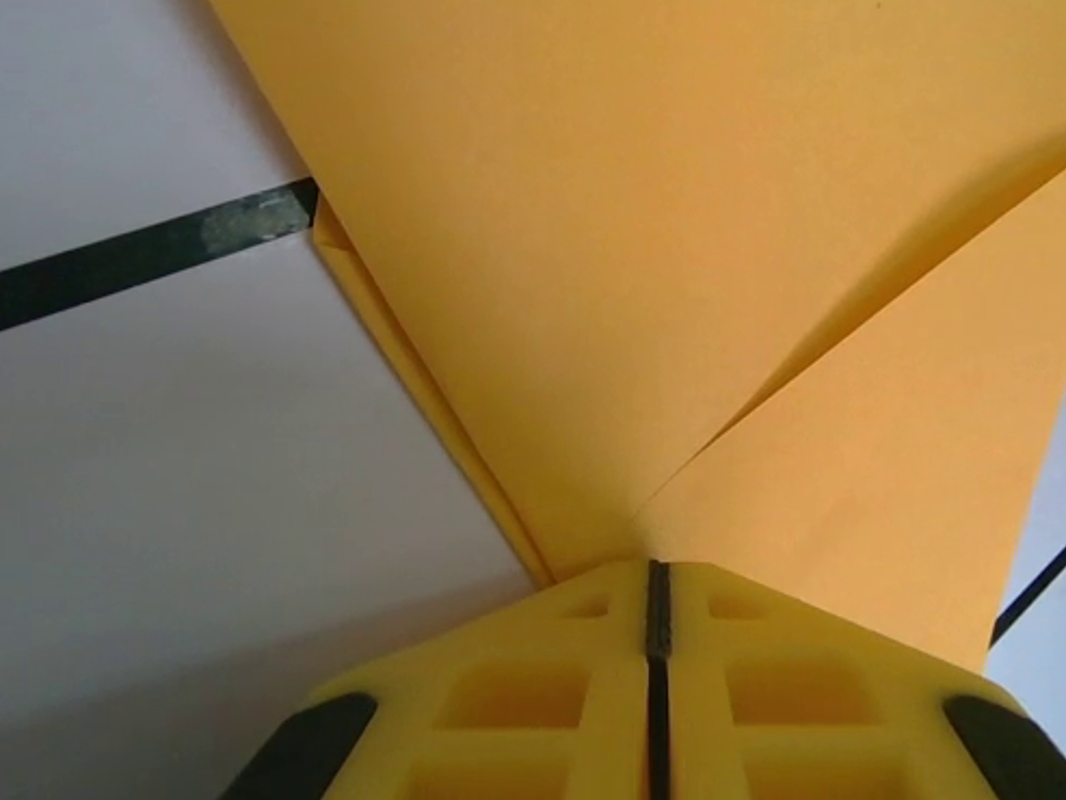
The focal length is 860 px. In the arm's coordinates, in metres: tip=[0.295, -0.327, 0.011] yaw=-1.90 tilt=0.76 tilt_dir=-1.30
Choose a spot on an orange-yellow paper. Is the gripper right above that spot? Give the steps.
Orange-yellow paper: at (705, 100)
Where the gripper would land: (645, 594)
Offset right in the picture ≈ 0.006 m
Offset up in the picture ≈ 0.055 m
Picture right, in the arm's axes = (cos(yaw), sin(yaw)) = (cos(-1.90), sin(-1.90)) = (-0.323, -0.946)
Picture up, in the arm's axes = (-sin(yaw), cos(yaw)) = (0.946, -0.323)
Move = offset right × picture right + offset up × picture up = 0.006 × (-0.323, -0.946) + 0.055 × (0.946, -0.323) = (0.050, -0.023) m
Goal = tip + move = (0.295, -0.327) + (0.050, -0.023) = (0.345, -0.350) m
Length of the move = √(0.050² + (-0.023)²) = 0.055 m
Lined up (within 0.02 m)? 0.055 ≥ 0.02, so no
